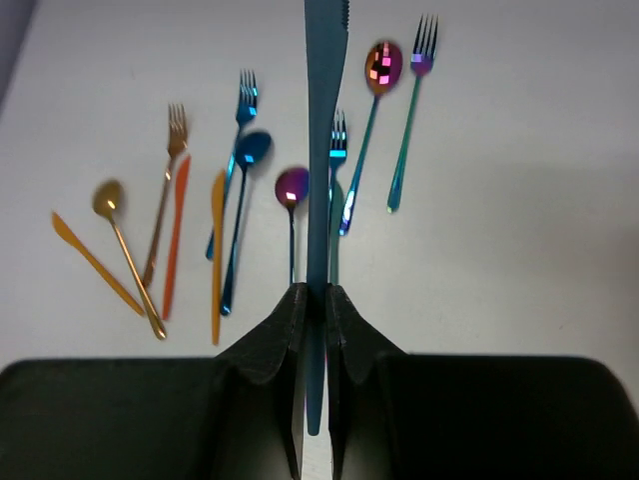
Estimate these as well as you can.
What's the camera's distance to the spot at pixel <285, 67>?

41.4 cm

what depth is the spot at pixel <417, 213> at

36.4 cm

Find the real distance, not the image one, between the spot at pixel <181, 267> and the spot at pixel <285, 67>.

23.5 cm

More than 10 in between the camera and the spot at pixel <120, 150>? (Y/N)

Y

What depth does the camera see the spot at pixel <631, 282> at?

32.1 cm

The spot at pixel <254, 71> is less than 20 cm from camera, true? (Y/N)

N

